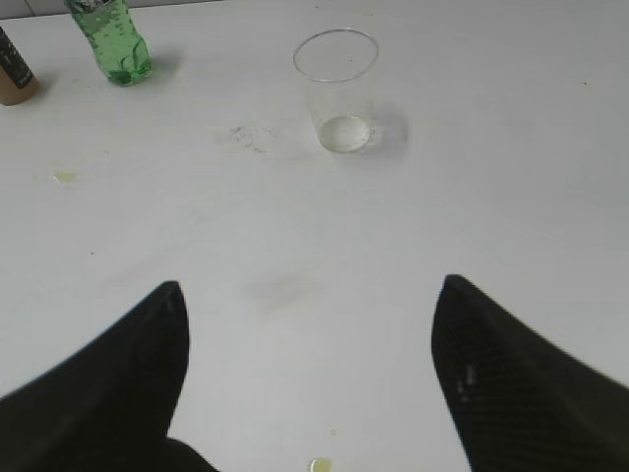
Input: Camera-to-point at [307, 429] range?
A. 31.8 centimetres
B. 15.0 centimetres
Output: A. 31.8 centimetres
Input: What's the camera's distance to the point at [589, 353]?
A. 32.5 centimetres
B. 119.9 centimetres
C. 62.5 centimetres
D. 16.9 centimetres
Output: A. 32.5 centimetres
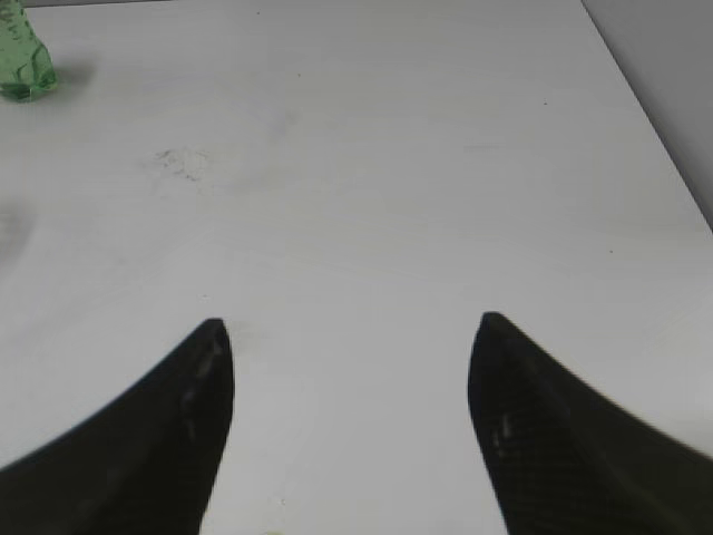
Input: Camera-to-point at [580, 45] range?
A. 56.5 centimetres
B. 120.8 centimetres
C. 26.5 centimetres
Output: A. 56.5 centimetres
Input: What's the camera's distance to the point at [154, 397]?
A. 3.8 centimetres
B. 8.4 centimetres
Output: B. 8.4 centimetres
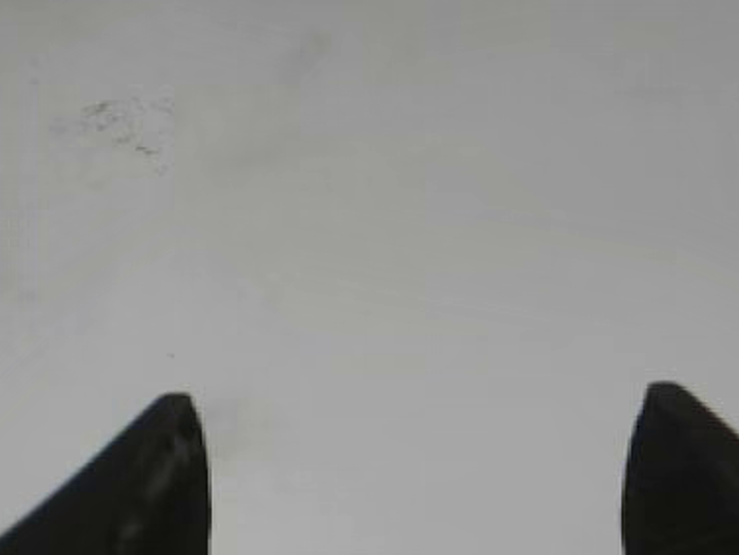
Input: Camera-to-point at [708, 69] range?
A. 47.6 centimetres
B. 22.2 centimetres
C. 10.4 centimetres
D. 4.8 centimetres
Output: A. 47.6 centimetres
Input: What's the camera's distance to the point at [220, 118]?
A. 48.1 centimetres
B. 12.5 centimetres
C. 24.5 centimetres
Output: A. 48.1 centimetres
